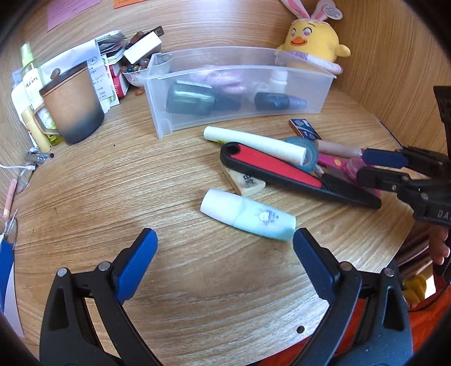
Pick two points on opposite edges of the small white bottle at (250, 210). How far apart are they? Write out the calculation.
Actual span ≈ 2.3 cm
Edge pixels: (243, 230), (254, 200)
Span in the image = sqrt((254 - 243)^2 + (230 - 200)^2) = 32 px
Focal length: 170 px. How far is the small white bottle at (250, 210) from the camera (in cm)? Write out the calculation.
Distance = focal length * actual span / span in the image = 170 * 2.3 / 32 = 12.2 cm
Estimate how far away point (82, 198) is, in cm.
13.9
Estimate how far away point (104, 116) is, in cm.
22.6
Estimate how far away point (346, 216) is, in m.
0.132
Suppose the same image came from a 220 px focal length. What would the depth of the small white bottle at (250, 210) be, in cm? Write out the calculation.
Distance = focal length * actual span / span in the image = 220 * 2.3 / 32 = 15.8 cm
